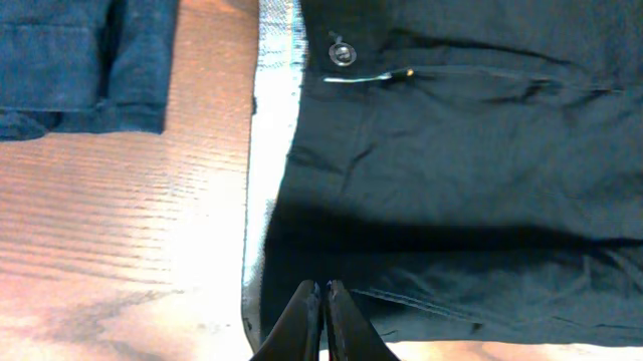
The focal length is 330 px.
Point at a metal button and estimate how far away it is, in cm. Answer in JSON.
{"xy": [343, 53], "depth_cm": 20.2}
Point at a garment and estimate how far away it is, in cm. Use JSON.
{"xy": [85, 49], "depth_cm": 16.1}
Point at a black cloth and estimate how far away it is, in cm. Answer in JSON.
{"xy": [460, 200], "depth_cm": 23.8}
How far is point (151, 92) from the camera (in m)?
0.19
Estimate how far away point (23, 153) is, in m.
0.19
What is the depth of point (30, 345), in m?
0.22
